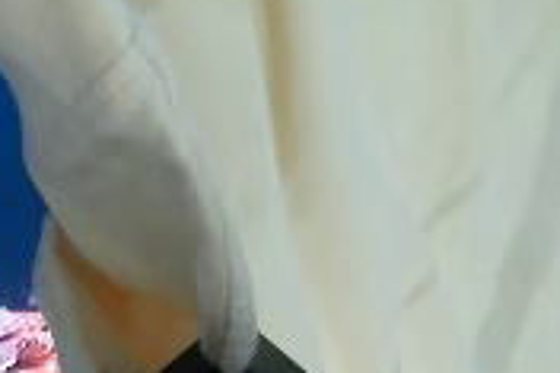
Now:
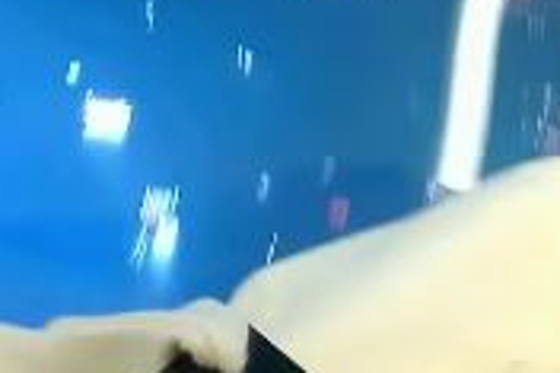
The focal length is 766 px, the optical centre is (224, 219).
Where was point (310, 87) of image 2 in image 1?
out of view
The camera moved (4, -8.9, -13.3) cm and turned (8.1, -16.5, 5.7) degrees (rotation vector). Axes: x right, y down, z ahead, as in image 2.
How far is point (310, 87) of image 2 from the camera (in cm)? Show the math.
In image 1: out of view, so can't triangulate
Depth ≈ 37.1 cm
